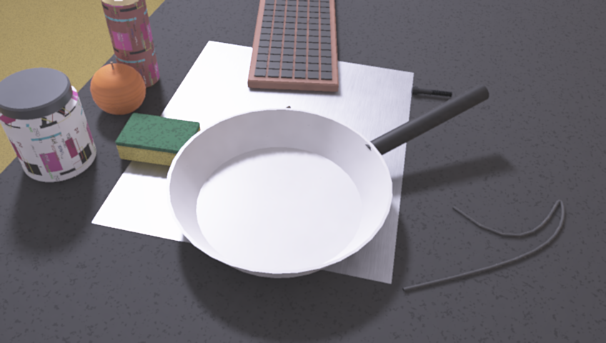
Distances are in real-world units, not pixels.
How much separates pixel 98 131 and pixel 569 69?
70.4 cm

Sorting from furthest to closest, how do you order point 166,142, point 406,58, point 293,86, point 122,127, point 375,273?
point 406,58, point 293,86, point 122,127, point 166,142, point 375,273

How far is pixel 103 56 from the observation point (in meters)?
2.192

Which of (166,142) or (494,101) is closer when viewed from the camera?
(166,142)

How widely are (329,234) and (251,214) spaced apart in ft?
0.289

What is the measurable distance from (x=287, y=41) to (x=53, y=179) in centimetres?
39.7

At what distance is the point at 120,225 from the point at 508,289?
0.410 meters

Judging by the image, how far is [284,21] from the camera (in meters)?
0.841

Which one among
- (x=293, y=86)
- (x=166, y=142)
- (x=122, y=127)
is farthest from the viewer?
(x=293, y=86)

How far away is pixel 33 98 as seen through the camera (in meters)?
0.527

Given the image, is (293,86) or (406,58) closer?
(293,86)

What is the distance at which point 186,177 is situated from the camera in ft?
1.871

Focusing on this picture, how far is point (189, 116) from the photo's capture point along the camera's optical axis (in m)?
0.684

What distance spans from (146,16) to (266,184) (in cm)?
27.4

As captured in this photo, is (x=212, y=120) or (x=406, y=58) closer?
(x=212, y=120)

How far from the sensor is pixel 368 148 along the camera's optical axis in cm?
59.4

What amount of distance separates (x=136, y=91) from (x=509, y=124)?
497 mm

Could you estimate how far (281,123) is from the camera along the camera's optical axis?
2.085 feet

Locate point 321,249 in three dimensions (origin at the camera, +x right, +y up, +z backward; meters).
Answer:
(0.019, -0.082, -0.536)

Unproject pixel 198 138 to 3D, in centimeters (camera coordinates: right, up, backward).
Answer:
(-12.1, 3.8, -59.2)

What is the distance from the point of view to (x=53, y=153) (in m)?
0.557

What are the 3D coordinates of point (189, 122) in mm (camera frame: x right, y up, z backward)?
(-140, 60, -631)

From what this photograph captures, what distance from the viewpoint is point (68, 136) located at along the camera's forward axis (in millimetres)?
558
